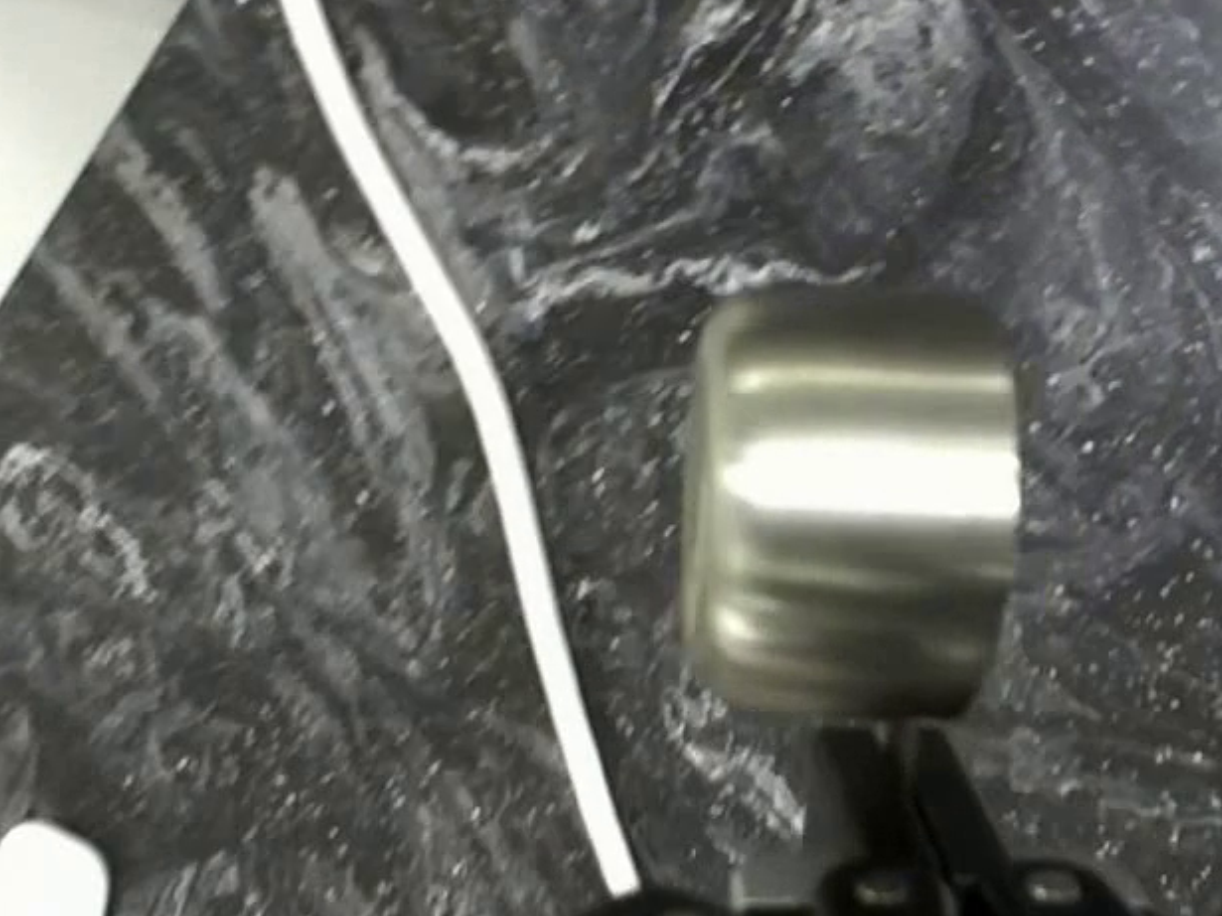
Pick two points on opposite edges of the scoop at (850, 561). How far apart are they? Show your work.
Physical span ≈ 4.1 cm
Opposite edges: (850, 289), (850, 718)
Span in pixels = 718 - 289 = 429 px
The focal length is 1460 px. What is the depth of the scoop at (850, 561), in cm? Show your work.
Depth = focal length × physical span / span in pixels = 1460 × 4.1 / 429 = 14.0 cm
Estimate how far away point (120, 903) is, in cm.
51.8
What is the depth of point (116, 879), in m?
0.517
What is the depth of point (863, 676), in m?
0.137
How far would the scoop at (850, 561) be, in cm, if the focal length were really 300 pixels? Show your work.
Depth = focal length × physical span / span in pixels = 300 × 4.1 / 429 = 2.9 cm
